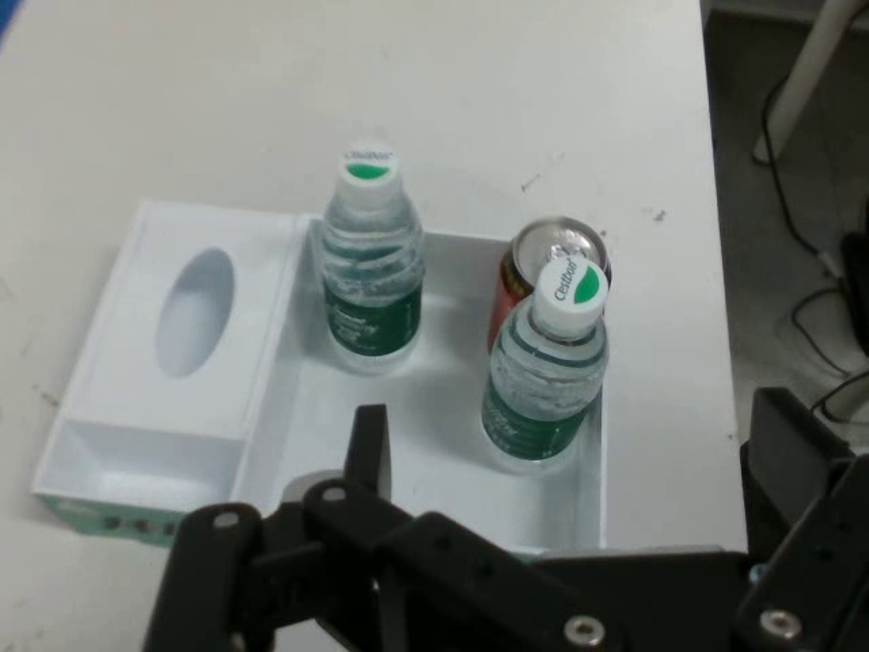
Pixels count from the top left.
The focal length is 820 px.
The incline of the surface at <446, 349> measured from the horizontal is 1 deg.
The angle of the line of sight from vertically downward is 31 deg.
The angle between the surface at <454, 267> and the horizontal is 90 deg.
